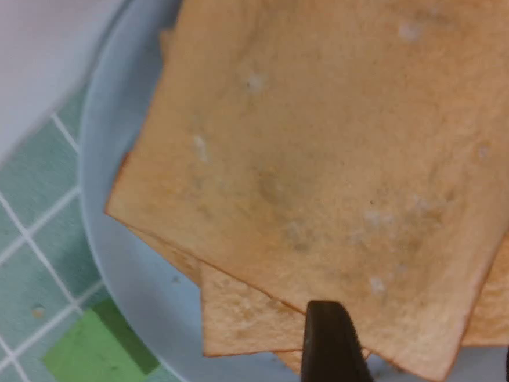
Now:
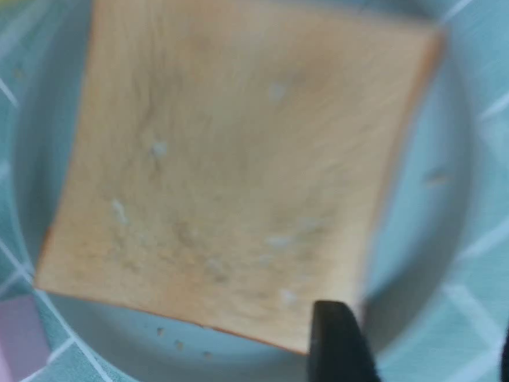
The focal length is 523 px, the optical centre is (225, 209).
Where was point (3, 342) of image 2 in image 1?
out of view
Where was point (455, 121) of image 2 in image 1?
out of view
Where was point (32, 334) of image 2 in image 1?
out of view
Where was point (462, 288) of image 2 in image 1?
out of view
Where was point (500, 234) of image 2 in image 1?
out of view
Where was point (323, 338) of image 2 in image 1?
on the gripper
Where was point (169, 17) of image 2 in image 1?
out of view
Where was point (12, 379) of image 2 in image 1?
out of view
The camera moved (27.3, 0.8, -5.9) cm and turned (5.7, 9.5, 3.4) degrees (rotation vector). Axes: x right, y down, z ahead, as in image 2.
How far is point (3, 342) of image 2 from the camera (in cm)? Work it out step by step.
In image 1: out of view, so can't triangulate
Depth ≈ 20.9 cm
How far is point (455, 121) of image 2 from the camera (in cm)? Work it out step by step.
In image 1: out of view, so can't triangulate
Depth ≈ 21.2 cm
